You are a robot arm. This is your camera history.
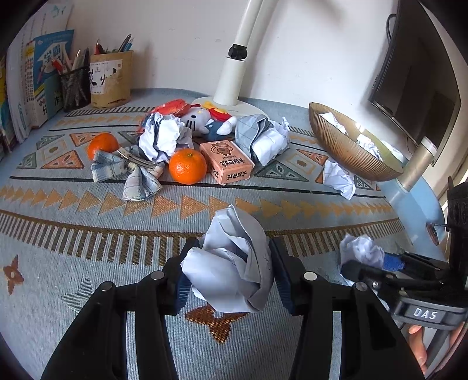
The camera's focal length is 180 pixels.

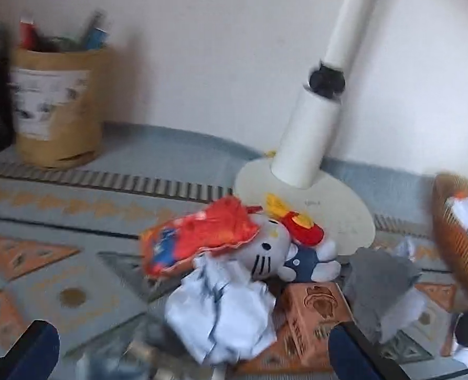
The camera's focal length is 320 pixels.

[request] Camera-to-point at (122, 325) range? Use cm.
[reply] Its depth is about 17.7cm.
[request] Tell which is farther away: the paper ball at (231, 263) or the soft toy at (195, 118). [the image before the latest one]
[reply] The soft toy is the farther one.
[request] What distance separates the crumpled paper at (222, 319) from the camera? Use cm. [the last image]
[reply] It's roughly 16.2cm from the lens.
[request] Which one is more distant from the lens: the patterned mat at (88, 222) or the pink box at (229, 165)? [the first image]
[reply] The pink box, I'd say.
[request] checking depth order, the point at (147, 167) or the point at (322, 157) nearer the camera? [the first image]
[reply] The point at (147, 167) is in front.
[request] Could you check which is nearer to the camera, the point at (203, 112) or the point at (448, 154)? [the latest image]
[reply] The nearer one is the point at (203, 112).
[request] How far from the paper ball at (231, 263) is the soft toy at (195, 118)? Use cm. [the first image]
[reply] I'd say 20.8cm.
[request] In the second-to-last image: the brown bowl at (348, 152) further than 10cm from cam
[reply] Yes
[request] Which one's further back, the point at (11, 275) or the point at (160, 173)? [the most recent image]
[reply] The point at (160, 173) is further.
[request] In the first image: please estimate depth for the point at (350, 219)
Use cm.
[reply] Its depth is about 20.8cm.
